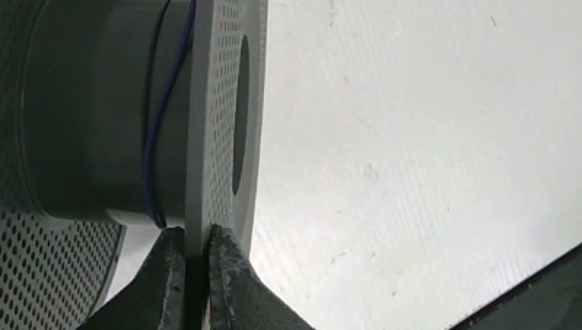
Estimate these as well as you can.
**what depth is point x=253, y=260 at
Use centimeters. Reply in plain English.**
From the viewpoint of this photo, point x=253, y=260 is 35.6 cm away.

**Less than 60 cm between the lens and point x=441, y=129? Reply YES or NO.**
YES.

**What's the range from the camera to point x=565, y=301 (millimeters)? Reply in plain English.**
The estimated depth of point x=565, y=301 from the camera is 464 mm.

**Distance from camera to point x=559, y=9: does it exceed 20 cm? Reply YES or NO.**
YES.

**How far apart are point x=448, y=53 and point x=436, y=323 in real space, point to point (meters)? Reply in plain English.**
The real-world distance between point x=448, y=53 and point x=436, y=323 is approximately 0.169 m.

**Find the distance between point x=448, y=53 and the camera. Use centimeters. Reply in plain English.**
The range from the camera to point x=448, y=53 is 40.7 cm.

